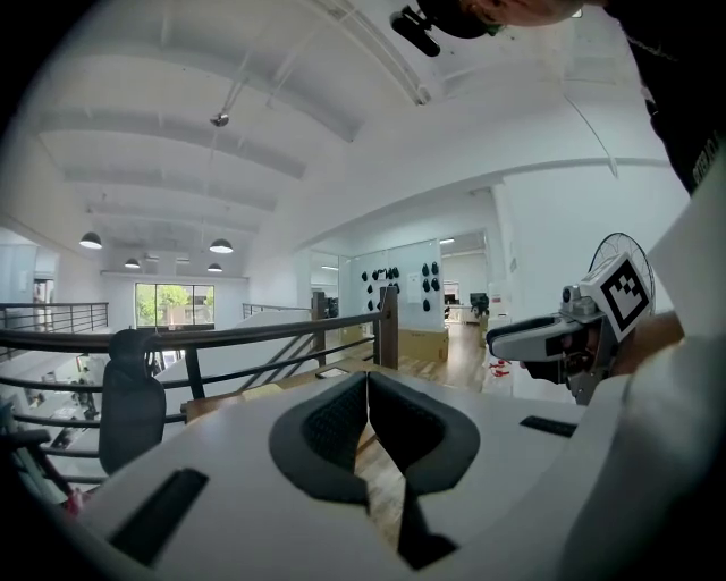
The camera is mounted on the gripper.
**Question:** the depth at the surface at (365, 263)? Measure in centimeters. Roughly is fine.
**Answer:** 449 centimeters

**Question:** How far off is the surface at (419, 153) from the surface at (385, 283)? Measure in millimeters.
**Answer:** 2903 millimeters

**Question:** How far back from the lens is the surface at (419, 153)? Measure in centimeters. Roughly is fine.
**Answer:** 146 centimeters

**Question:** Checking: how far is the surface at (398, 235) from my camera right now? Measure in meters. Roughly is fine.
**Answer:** 3.86 meters

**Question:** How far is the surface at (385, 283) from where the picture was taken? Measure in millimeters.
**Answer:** 4074 millimeters

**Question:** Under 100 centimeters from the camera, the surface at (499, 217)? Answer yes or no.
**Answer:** No

